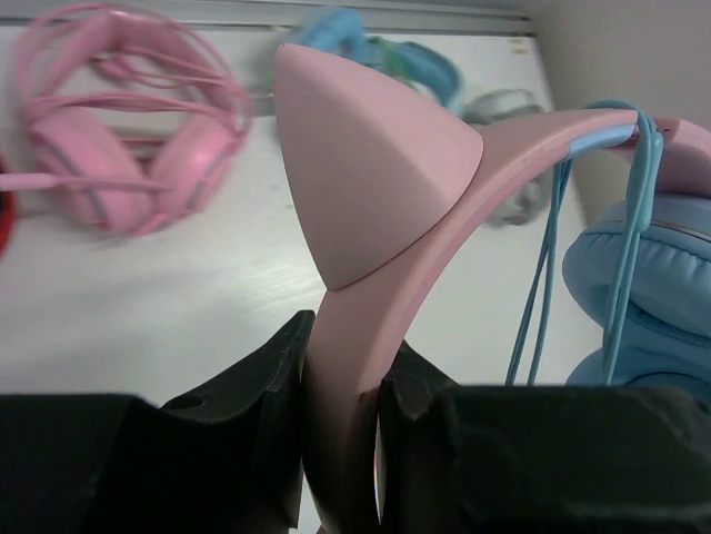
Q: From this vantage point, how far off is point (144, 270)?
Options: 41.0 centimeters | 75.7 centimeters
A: 41.0 centimeters
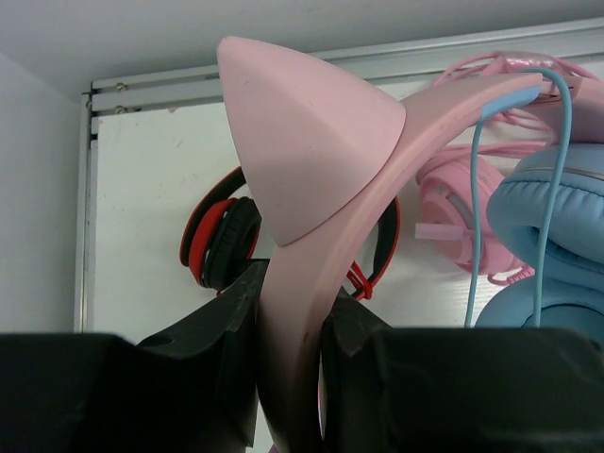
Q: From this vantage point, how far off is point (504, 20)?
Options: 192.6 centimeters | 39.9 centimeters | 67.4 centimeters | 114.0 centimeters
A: 39.9 centimeters
